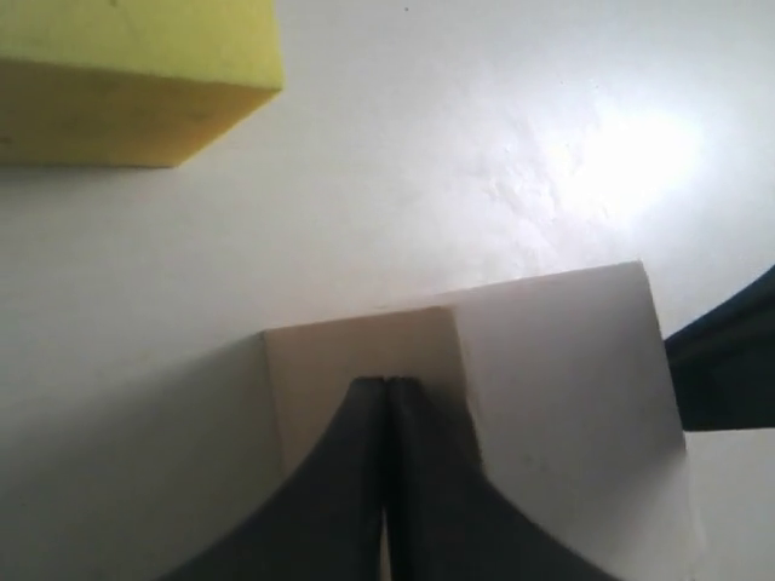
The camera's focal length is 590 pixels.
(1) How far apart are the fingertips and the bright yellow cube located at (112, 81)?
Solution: Approximately 8.1cm.
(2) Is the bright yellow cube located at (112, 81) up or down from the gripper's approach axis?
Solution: Up.
